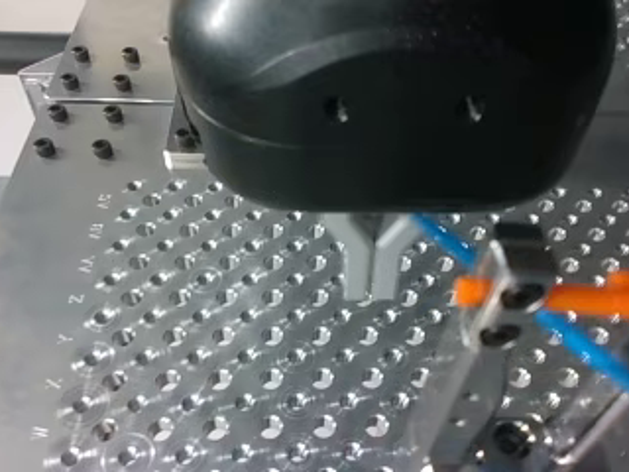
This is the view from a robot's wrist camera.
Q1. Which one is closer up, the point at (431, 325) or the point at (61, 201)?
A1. The point at (431, 325) is nearer.

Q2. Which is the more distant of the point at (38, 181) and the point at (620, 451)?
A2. The point at (38, 181) is farther.

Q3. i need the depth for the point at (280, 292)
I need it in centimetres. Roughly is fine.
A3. The point at (280, 292) sits about 26 centimeters away.

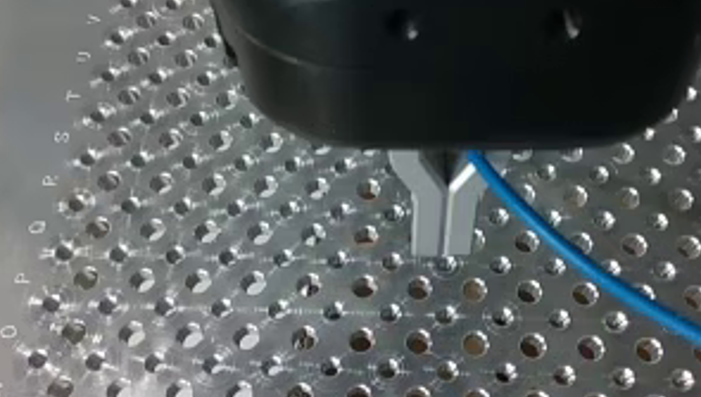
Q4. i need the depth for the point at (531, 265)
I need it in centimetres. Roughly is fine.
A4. The point at (531, 265) sits about 26 centimeters away.

